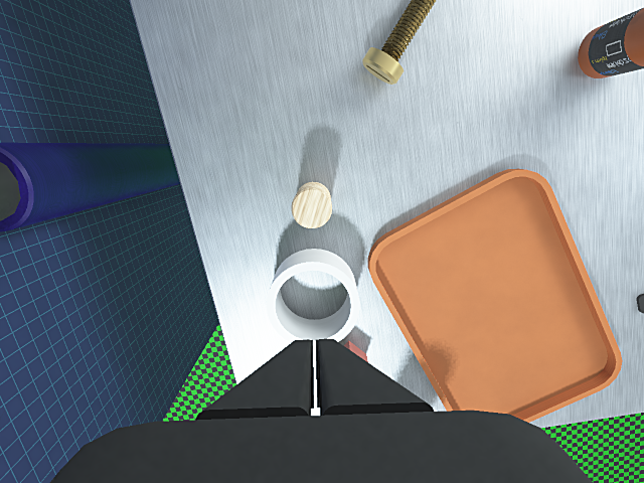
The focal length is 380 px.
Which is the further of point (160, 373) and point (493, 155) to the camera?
point (160, 373)

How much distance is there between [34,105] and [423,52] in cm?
47.9

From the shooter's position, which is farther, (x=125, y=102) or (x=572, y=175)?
(x=125, y=102)

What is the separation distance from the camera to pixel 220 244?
41.0 cm

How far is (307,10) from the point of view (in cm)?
35.4

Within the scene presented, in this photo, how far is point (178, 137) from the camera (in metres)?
0.383

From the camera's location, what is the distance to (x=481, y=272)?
41.4 centimetres

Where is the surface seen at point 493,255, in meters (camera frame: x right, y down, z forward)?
(0.187, 0.015, 0.409)

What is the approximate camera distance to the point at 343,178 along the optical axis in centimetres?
39.2

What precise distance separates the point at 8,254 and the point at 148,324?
11.13 inches

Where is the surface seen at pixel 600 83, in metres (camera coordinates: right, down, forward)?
(0.272, -0.155, 0.369)

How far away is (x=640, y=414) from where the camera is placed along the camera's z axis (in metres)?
1.233

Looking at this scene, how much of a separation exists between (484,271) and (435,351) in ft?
0.359

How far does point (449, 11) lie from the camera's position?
0.354m

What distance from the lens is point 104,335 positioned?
534 mm

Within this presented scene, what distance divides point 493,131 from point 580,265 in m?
0.170
